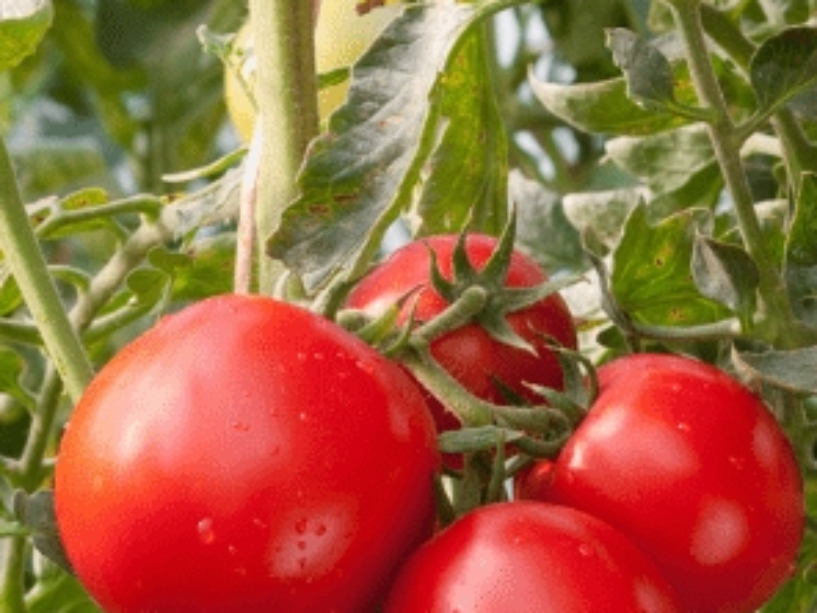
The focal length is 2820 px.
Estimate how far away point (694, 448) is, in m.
0.565
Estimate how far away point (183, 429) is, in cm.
53.8
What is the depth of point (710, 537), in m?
0.566
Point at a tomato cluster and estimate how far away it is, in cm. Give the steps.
Position in the image: (404, 611)
Edge pixels: (62, 445), (752, 611)
Size in pixels = √((752 − 62)² + (611 − 445)²) = 710 px
Physical size ≈ 13.7 cm
Depth = focal length × physical size ÷ size in pixels = 2820 × 13.7 ÷ 710 = 54.4 cm
